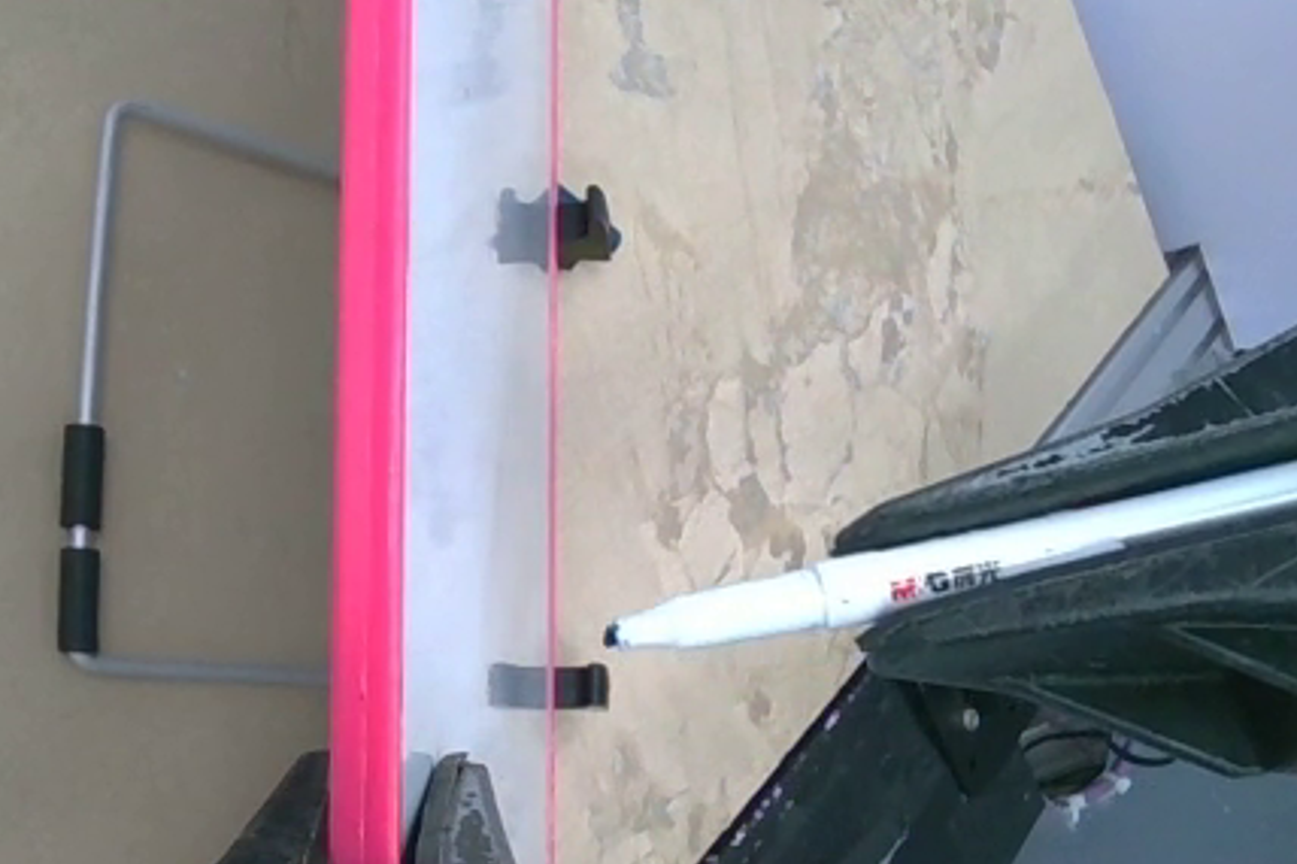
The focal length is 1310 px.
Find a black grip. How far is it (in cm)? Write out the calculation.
Location: (74, 604)
Opposite edges: (77, 653), (80, 550)
Apparent size = sqrt((80 - 77)**2 + (653 - 550)**2) = 103 px
Physical size ~ 2.7 cm
Depth = focal length * physical size / apparent size = 1310 * 2.7 / 103 = 34.3 cm
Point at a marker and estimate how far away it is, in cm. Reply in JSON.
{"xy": [850, 589], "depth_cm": 18.5}
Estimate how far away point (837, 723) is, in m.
0.53
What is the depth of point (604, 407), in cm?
47.1
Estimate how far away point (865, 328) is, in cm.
57.3
